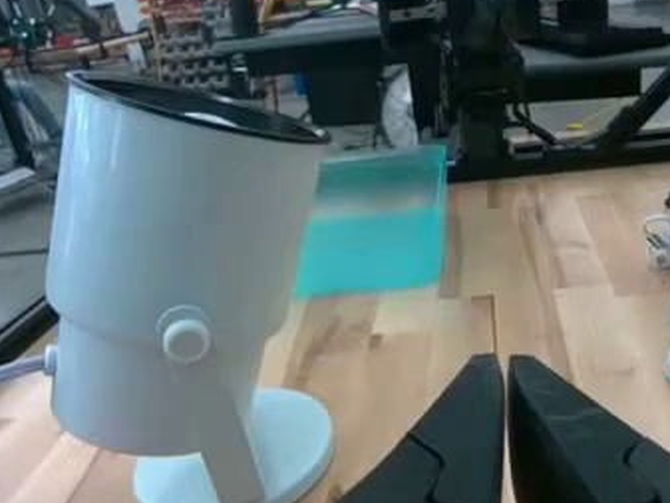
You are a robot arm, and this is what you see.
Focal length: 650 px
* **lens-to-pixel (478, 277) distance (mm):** 396
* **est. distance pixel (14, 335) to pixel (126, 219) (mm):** 291
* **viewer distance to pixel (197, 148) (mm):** 212
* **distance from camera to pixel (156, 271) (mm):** 224
